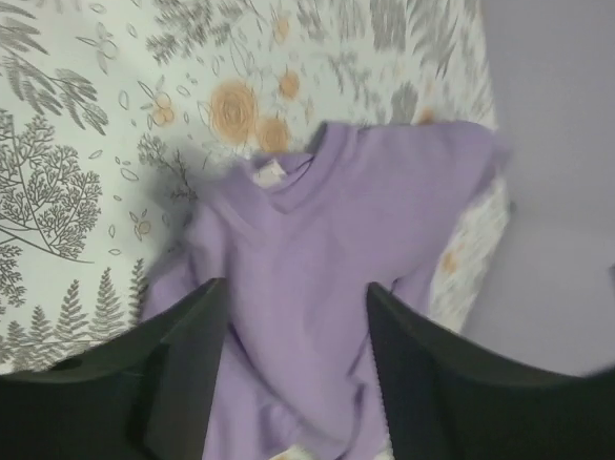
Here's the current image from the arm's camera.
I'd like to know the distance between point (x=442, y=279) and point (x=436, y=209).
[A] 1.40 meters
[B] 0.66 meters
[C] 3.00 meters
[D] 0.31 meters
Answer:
D
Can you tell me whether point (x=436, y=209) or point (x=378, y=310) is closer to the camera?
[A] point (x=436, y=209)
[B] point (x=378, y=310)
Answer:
B
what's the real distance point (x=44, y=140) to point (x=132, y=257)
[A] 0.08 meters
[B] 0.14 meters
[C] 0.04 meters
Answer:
A
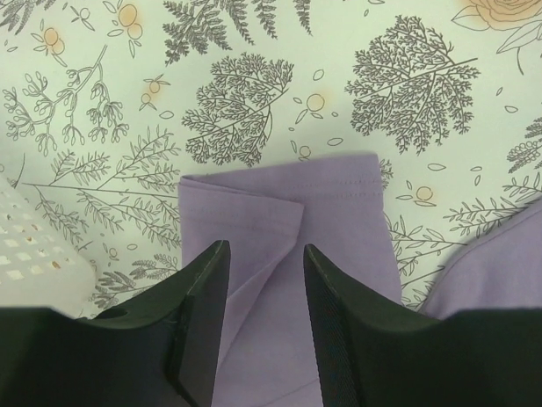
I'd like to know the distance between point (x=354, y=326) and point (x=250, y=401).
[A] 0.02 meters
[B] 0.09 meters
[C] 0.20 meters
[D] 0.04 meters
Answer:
C
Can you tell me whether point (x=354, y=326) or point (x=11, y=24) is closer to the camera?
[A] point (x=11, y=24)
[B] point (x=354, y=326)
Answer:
B
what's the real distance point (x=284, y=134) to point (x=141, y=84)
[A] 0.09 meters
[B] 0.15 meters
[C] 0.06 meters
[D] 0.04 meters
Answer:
A
